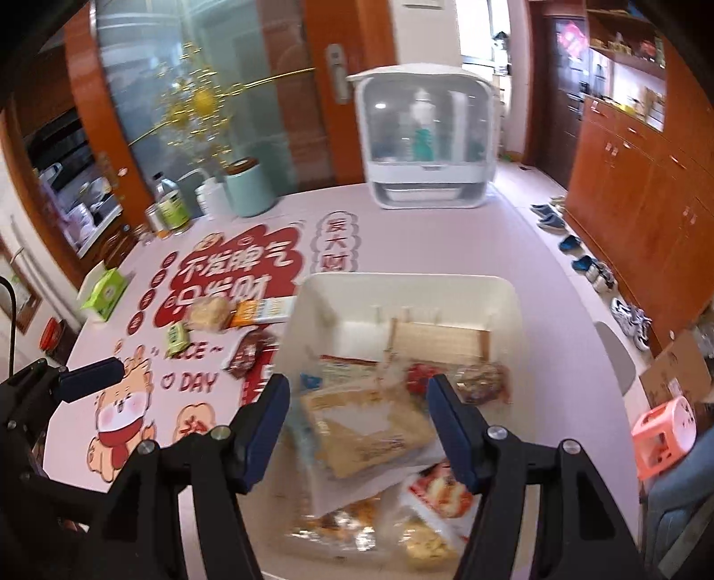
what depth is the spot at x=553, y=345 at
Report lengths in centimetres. about 30.3 centimetres
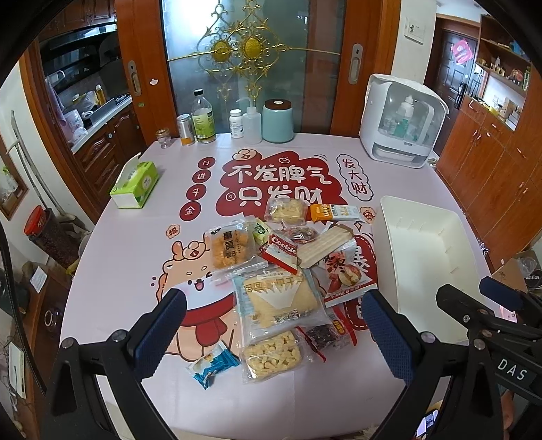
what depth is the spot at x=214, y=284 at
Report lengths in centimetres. about 37.7 centimetres
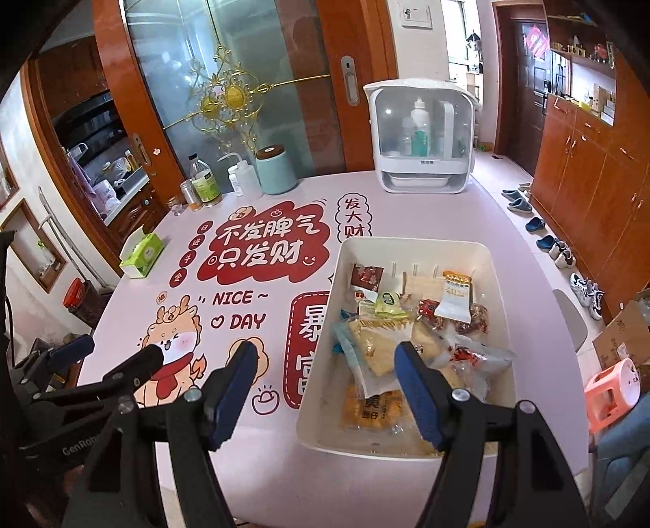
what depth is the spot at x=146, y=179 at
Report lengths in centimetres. about 139.8 centimetres
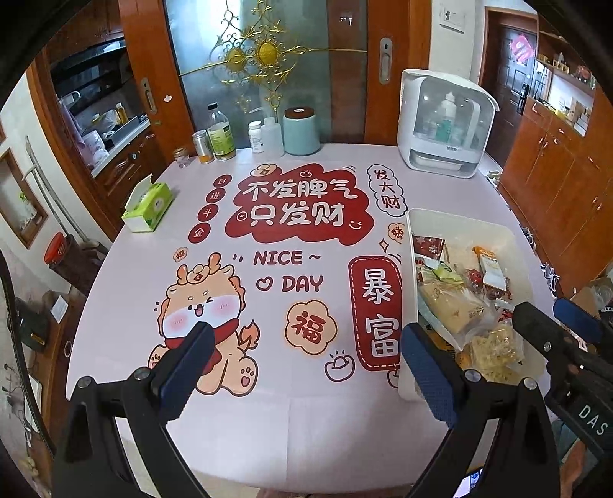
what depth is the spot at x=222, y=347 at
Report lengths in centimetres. about 34.4 centimetres
